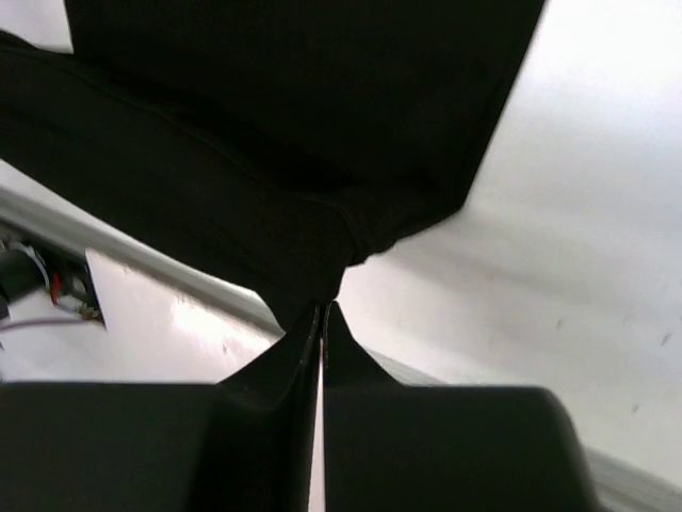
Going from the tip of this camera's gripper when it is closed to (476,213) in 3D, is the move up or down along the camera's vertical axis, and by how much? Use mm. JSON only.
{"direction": "up", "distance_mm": 45}

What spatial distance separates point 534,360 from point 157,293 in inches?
14.36

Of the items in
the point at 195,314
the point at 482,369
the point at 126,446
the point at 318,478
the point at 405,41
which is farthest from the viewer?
the point at 195,314

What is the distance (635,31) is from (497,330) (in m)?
0.179

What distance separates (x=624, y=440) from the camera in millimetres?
276

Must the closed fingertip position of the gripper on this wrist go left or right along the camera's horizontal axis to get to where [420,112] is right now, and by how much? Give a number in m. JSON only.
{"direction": "right", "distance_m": 0.050}

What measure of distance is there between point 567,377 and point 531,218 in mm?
115

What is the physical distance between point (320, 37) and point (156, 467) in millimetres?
250

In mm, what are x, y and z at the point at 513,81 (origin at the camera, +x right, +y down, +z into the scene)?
(85, -90, 205)

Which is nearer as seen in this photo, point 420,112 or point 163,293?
point 420,112

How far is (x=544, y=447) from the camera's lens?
30 millimetres

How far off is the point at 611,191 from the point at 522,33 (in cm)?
9.0

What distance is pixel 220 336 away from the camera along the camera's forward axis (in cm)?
42.6

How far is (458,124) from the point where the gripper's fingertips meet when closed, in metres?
0.138

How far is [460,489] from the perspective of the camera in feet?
0.094

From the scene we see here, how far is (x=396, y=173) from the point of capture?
254mm

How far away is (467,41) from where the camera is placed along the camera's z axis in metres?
0.203

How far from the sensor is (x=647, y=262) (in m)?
0.218

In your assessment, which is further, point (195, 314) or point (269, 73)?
point (195, 314)

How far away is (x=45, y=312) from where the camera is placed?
0.596m

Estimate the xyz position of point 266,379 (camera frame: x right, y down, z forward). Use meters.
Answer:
(-0.014, 0.022, 0.079)

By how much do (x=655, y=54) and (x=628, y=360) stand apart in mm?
169

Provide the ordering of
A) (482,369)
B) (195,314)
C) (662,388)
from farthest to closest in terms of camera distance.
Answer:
(195,314)
(482,369)
(662,388)

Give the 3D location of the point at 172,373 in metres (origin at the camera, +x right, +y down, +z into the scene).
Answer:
(-0.208, 0.137, 0.511)

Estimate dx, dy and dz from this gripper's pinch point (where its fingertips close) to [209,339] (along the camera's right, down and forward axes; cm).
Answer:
(-13.2, 6.5, 28.8)

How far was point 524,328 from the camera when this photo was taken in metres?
0.270
